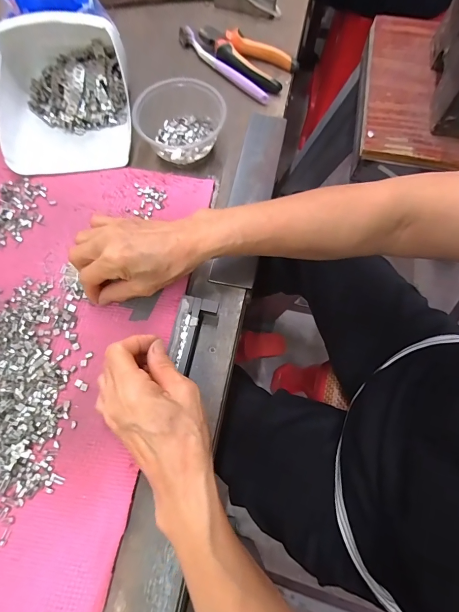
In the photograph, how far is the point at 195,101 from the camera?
419 mm

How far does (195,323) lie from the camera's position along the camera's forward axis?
0.329 metres

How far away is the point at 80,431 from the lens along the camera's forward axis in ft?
1.034

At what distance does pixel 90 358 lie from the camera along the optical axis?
0.337 m

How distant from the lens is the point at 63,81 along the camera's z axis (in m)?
0.426

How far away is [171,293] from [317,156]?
67.2 cm

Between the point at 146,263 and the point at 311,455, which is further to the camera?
the point at 311,455

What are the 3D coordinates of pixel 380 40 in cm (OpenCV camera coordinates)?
(25.2, -44.1, 55.9)

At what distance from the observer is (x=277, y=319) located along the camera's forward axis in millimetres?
1042

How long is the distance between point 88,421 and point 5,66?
1.436ft

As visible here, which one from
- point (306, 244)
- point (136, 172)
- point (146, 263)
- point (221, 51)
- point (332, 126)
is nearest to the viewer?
point (146, 263)

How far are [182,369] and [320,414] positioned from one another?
29.0 cm

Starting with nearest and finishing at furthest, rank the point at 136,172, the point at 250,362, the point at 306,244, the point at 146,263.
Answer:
the point at 146,263 → the point at 306,244 → the point at 136,172 → the point at 250,362

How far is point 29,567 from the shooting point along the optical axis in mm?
279

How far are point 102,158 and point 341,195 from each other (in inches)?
11.78

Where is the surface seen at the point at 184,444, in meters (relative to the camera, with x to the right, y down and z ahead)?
(-0.032, 0.097, 0.236)

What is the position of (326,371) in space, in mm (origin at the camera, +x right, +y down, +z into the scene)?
(175, 118, 606)

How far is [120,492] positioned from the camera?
300mm

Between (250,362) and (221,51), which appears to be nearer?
(221,51)

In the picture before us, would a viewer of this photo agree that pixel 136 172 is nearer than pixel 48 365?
No

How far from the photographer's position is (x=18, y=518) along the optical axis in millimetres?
291

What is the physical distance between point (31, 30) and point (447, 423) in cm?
58.6

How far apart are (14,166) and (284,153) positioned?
1.115 metres
